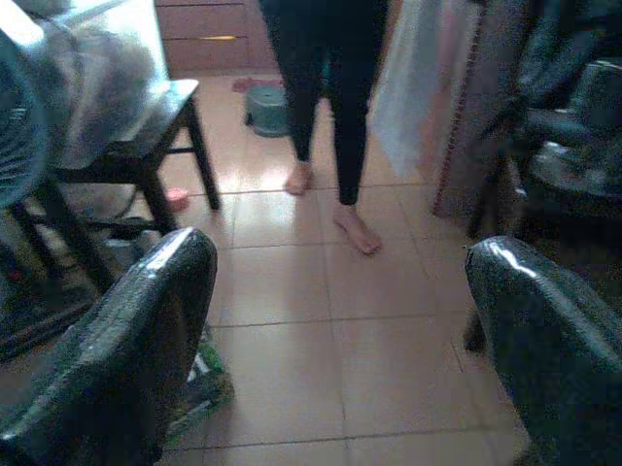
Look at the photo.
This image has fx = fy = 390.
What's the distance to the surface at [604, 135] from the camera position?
The surface at [604, 135] sits about 589 mm away.
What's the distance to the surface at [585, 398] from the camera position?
The surface at [585, 398] sits about 62 mm away.
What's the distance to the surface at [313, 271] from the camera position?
The surface at [313, 271] sits about 1025 mm away.
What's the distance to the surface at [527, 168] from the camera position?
The surface at [527, 168] sits about 686 mm away.
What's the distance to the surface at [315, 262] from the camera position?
The surface at [315, 262] sits about 1046 mm away.
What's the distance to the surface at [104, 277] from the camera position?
The surface at [104, 277] sits about 672 mm away.
